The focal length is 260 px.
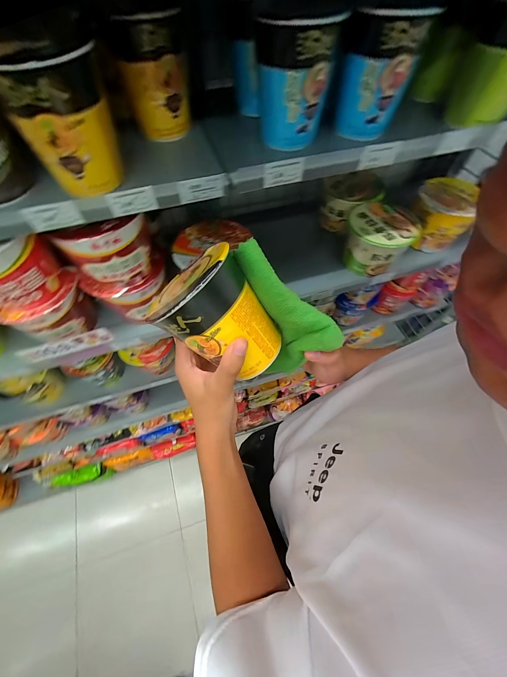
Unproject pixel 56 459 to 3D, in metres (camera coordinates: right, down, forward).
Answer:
(-0.756, 0.468, 0.955)

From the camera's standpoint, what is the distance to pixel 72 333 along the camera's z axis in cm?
47.4

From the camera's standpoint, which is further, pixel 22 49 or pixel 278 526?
pixel 278 526

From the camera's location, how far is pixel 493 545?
0.11 metres

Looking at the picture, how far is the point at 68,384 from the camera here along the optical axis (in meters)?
0.69

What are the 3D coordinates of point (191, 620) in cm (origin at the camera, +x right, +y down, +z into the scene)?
(-26.0, 117.0, 102.8)

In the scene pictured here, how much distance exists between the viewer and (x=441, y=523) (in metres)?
0.13

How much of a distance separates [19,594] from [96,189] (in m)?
1.98

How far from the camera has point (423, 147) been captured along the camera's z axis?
1.278 feet

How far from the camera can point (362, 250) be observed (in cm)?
54.2

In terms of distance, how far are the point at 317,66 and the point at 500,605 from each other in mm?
452

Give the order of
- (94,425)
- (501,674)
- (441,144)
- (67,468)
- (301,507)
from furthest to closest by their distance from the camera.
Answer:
(67,468) → (94,425) → (441,144) → (301,507) → (501,674)

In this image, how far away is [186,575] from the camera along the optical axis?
112.1cm

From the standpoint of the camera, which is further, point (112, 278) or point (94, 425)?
point (94, 425)

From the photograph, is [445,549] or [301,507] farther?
[301,507]

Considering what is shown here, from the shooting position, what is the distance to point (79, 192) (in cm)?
31.6

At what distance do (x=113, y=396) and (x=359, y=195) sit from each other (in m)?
0.79

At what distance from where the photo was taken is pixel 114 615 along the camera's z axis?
108.2 centimetres

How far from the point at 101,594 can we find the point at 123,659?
0.26 metres

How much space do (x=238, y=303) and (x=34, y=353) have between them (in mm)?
405

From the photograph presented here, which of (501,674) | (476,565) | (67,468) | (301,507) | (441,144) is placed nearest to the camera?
(501,674)

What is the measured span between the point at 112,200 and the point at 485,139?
0.52 metres

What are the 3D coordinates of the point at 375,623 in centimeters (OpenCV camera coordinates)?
(5.4, 12.8, 11.4)
